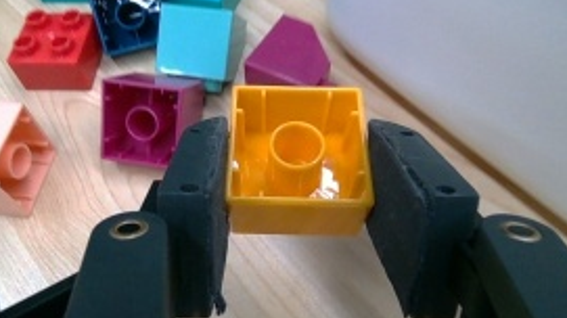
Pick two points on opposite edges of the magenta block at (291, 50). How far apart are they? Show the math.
Real span ≈ 2.6 cm
Endpoints: (254, 50), (323, 50)
Apparent span = 323 - 254 = 69 px
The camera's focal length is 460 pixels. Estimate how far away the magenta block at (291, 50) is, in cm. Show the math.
Distance = focal length * real span / apparent span = 460 * 2.6 / 69 = 17.3 cm
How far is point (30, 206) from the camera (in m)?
0.174
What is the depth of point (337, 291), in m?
0.153
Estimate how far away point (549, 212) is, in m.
0.166
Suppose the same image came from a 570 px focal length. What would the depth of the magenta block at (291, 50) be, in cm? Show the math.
Distance = focal length * real span / apparent span = 570 * 2.6 / 69 = 21.5 cm
